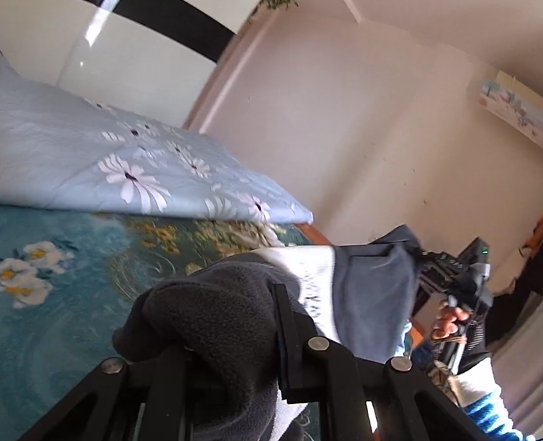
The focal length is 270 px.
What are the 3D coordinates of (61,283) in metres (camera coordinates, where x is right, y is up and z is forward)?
(-0.328, -0.101, 0.321)

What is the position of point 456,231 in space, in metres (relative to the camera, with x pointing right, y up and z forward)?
(1.429, -0.083, 1.721)

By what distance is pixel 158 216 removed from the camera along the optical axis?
2.163 feet

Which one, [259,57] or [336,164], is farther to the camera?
[259,57]

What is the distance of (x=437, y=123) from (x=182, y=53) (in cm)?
204.8

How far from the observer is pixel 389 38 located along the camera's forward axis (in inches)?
81.23

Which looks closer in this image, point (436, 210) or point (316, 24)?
point (436, 210)

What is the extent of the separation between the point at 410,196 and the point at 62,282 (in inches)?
86.99

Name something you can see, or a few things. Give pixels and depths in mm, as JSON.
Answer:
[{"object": "light blue flowered quilt", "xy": [49, 148], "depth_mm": 494}, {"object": "dark grey fleece jacket", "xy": [221, 324], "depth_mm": 80}]

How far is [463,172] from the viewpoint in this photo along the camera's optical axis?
169.9 centimetres

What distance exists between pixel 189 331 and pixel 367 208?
2.269m

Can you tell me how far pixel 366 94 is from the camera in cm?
222.6

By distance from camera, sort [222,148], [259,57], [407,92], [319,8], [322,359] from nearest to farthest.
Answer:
[322,359], [222,148], [407,92], [319,8], [259,57]

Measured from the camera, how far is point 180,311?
8.1cm

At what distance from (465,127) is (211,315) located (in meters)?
2.396

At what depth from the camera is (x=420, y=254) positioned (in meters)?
0.381

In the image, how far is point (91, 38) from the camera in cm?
106.6

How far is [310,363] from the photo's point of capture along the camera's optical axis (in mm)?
75
